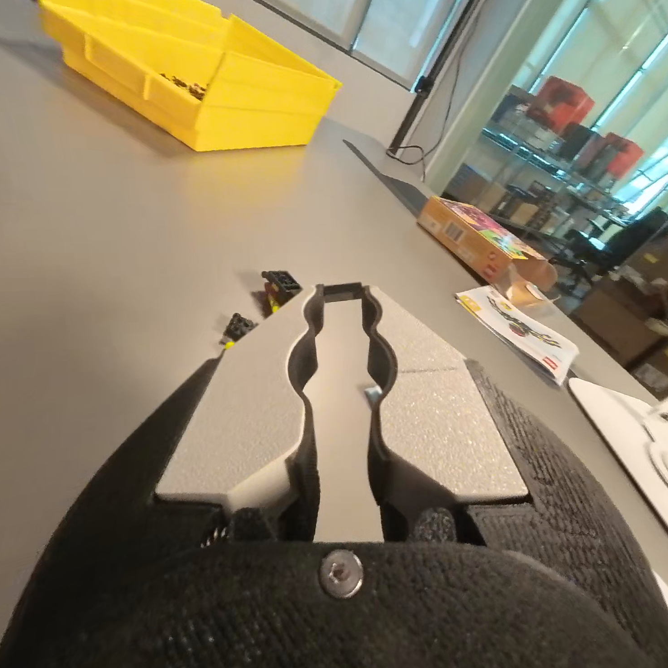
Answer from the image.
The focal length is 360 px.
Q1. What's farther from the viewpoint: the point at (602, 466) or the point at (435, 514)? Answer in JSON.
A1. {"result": "point at (602, 466)"}

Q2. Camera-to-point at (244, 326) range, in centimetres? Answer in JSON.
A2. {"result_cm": 22.5}

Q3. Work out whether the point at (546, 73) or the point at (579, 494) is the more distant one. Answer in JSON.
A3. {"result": "point at (546, 73)"}

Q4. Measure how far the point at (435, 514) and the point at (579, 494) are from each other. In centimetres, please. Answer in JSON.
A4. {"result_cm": 2.7}

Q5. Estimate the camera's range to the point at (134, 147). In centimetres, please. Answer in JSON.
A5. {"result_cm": 33.8}

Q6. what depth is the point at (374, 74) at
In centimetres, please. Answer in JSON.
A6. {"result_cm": 291.8}

